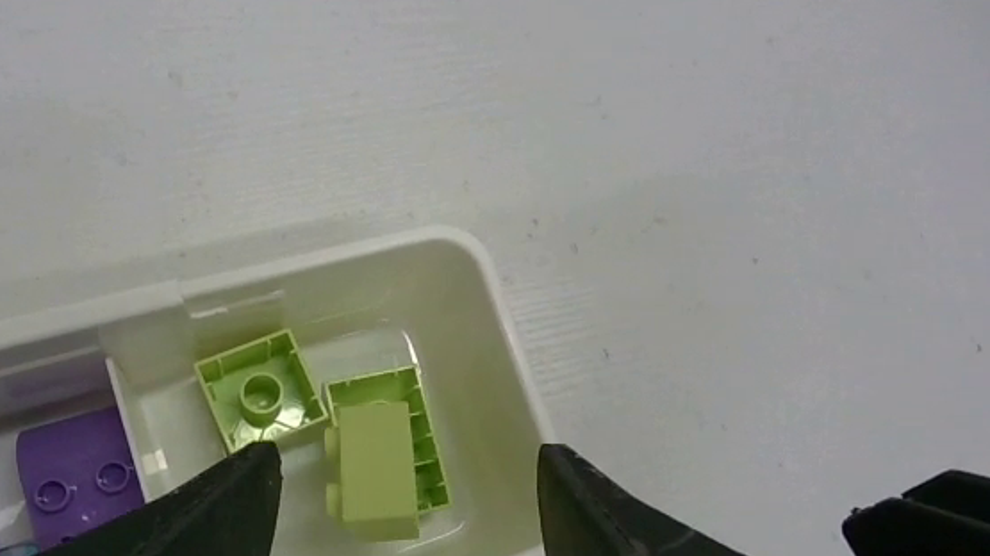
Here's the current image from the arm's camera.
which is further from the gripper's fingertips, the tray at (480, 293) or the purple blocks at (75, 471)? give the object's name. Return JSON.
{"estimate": "purple blocks"}
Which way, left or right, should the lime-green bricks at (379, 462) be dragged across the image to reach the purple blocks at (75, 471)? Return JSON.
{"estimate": "left"}
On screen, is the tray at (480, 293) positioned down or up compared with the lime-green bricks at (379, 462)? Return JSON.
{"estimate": "up"}
